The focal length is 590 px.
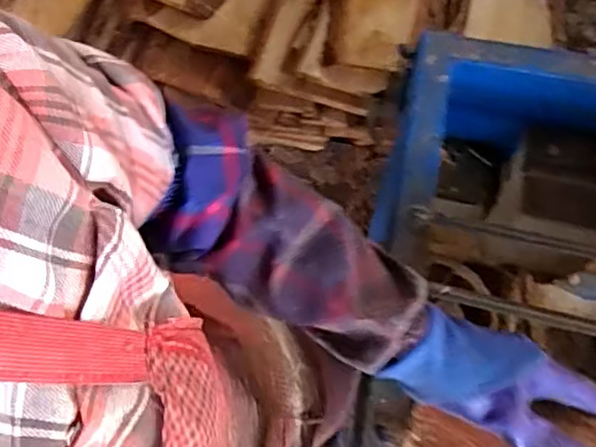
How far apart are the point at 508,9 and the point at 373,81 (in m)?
0.319

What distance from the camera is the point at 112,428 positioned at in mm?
236

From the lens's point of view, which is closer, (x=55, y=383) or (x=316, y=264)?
(x=55, y=383)

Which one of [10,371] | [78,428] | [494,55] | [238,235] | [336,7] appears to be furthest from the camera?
[336,7]

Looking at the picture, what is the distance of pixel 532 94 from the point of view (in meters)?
0.742

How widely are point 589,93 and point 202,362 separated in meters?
0.617

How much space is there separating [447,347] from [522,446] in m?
0.071

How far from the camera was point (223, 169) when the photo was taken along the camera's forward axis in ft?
1.231

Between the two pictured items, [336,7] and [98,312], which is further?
[336,7]

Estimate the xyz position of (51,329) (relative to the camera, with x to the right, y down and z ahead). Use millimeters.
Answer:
(-88, 37, 212)

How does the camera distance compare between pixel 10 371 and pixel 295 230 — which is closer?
pixel 10 371

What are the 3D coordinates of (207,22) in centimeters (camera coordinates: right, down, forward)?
(-18.4, -40.9, 114.7)

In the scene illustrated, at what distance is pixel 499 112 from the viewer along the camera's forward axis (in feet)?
2.549

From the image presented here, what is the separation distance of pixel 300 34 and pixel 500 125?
0.465 m

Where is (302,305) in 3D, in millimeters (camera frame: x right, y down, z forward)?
(2, 54, 427)

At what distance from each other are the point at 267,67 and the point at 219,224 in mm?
785

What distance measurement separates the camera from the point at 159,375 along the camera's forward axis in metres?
0.262

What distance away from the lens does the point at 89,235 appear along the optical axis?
228 mm

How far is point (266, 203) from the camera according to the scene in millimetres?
403

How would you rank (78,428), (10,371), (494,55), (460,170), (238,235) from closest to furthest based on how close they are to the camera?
(10,371)
(78,428)
(238,235)
(494,55)
(460,170)

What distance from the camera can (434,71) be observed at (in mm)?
712

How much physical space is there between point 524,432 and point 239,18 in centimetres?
98.2

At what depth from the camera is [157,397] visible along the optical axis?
25.5 centimetres
